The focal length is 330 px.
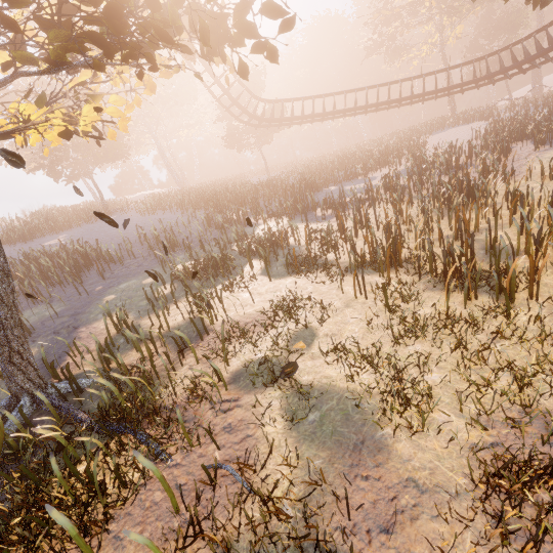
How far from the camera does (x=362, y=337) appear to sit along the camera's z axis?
703 cm

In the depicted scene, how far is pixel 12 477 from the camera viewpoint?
5.86m

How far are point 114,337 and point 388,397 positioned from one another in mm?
8052

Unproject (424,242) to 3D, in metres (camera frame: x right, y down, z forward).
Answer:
(4.55, -1.04, 9.86)

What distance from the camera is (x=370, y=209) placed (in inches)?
618

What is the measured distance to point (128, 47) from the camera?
5.62m

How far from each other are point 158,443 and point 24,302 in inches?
488

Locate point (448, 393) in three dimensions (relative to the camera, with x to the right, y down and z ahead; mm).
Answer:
(2729, 1865, 5032)

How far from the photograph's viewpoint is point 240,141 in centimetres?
3818

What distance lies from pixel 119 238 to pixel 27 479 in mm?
17881

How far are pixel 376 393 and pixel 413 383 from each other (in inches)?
25.2

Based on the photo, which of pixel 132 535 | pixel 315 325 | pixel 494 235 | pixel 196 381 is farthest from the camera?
pixel 494 235

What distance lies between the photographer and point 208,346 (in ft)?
27.1

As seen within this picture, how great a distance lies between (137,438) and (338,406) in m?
3.47

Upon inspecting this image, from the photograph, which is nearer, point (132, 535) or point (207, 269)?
point (132, 535)

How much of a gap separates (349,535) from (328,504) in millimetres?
432

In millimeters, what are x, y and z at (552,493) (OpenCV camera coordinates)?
(3039, 2384, 3406)

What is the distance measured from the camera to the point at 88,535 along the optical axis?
177 inches

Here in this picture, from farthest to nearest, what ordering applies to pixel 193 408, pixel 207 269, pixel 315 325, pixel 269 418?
pixel 207 269 → pixel 315 325 → pixel 193 408 → pixel 269 418

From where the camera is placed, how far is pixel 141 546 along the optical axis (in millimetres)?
4166

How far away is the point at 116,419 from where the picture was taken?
6.19 metres

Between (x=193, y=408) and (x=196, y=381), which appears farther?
(x=196, y=381)

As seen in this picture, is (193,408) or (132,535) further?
(193,408)
